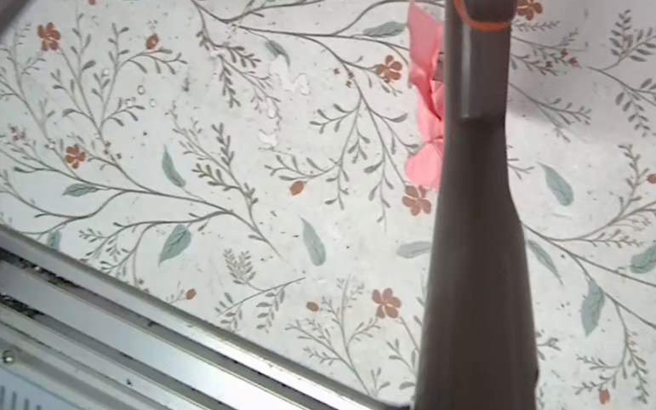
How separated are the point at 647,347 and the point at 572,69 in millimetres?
149

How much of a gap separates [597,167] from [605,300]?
0.070 m

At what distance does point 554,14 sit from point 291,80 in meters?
0.164

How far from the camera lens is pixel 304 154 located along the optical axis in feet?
1.206

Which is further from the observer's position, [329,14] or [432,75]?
[329,14]

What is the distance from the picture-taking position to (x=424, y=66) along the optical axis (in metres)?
0.321

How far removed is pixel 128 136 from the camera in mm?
425

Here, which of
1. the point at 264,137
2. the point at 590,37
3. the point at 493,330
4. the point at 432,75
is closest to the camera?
the point at 493,330

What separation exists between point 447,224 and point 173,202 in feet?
1.051

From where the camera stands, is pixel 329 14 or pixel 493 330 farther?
pixel 329 14

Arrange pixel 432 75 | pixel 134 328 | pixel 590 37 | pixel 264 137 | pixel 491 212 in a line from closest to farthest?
pixel 491 212 → pixel 590 37 → pixel 432 75 → pixel 264 137 → pixel 134 328

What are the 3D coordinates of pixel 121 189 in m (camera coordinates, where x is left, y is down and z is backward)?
(0.130, -0.014, -0.435)

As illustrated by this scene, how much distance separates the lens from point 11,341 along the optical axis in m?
0.499

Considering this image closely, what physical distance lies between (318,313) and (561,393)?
0.504 feet

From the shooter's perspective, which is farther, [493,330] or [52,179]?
[52,179]

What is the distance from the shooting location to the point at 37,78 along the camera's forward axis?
45.2 cm

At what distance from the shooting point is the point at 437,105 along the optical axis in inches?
12.62

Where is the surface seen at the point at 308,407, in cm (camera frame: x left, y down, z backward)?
(0.6, 11.8, -39.8)

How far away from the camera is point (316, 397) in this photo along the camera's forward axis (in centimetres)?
39.3

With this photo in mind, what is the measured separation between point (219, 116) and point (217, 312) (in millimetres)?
121

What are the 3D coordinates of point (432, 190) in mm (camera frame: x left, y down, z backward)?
(-63, -8, -333)

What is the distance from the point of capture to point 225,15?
0.376 m

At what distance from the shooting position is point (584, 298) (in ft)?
0.992
